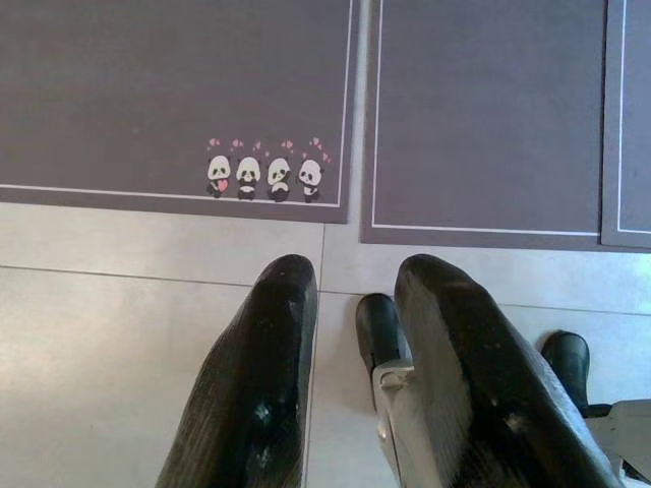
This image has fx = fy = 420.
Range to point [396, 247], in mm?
661 mm
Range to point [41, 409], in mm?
675 mm
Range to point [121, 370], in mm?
670 mm
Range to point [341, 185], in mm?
666 mm
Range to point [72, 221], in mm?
691 mm
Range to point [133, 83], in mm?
694 mm
